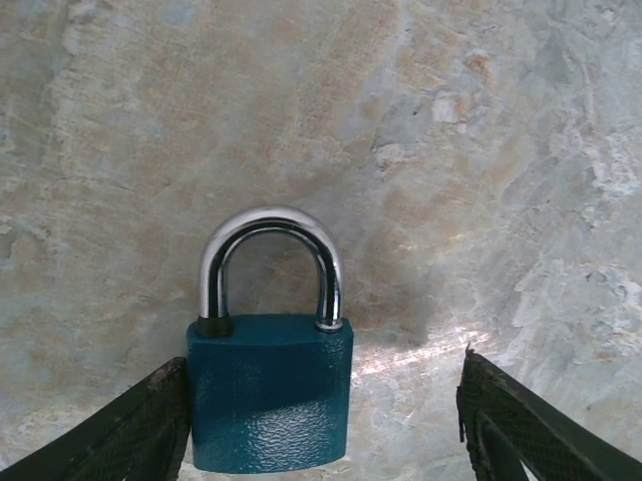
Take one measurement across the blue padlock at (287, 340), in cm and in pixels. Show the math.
True size ≈ 3.6 cm
Endpoints: (187, 340), (353, 340)
Size in the image = 353 - 187 = 166 px
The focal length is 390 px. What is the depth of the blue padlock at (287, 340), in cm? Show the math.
Distance = focal length · true size / size in the image = 390 · 3.6 / 166 = 8.5 cm
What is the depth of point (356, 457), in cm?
11.3
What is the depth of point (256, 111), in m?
0.084
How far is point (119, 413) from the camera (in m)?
0.067
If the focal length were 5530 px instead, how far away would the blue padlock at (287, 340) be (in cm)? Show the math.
Distance = focal length · true size / size in the image = 5530 · 3.6 / 166 = 119.9 cm
